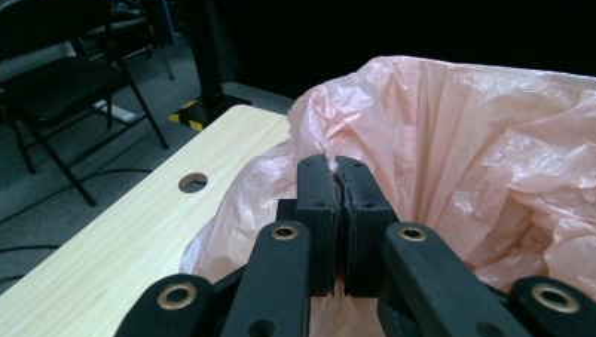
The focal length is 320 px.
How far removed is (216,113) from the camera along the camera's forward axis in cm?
175.7

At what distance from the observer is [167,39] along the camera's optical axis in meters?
2.34

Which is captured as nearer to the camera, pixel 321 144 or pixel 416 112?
pixel 321 144

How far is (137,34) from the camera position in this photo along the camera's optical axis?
231.5cm

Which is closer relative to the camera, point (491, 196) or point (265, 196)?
point (265, 196)

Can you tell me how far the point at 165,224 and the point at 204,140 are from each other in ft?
0.69

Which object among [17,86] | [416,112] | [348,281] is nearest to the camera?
[348,281]

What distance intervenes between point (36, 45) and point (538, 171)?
4.602ft

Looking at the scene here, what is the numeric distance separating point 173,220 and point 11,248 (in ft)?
3.87

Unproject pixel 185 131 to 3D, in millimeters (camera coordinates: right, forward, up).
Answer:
(-604, 1734, 199)

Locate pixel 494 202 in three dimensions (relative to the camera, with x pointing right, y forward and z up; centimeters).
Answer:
(11.1, 18.0, -1.9)

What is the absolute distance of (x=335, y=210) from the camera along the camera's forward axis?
83 mm

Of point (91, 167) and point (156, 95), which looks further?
point (156, 95)

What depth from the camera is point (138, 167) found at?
1.54m

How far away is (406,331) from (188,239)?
0.45m

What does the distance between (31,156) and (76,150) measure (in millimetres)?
225

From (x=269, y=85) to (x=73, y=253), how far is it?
1.35 metres

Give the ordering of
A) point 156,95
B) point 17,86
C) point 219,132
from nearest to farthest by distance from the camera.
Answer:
1. point 219,132
2. point 17,86
3. point 156,95

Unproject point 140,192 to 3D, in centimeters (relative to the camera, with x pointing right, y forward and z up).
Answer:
(-26.6, 54.7, -4.0)

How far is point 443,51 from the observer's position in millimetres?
1113

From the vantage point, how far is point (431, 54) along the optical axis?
114.1 cm

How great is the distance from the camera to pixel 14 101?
1.18 meters

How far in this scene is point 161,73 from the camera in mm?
2235
